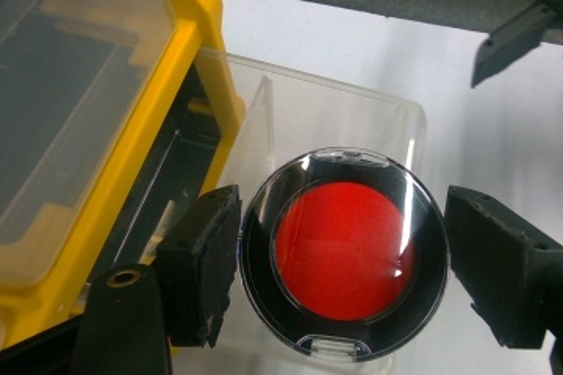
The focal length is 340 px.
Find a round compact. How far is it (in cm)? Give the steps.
Position in the image: (343, 249)
Edges: (240, 254), (446, 254)
Size in pixels = 446 - 240 = 206 px
Physical size ≈ 5.1 cm
Distance = focal length * physical size / size in pixels = 340 * 5.1 / 206 = 8.4 cm
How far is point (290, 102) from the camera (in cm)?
17.8
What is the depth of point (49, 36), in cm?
9.2
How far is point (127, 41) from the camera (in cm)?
12.1
